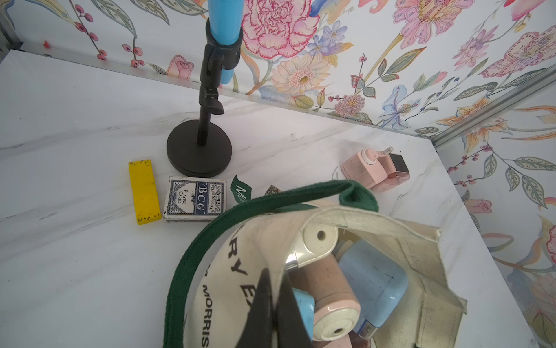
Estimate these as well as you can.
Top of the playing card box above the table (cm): 1.8
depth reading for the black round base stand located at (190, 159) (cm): 32.9
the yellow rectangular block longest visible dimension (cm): 9.1
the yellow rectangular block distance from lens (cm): 27.9
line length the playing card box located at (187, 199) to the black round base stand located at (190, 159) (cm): 6.7
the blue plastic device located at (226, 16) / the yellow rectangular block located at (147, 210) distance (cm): 25.1
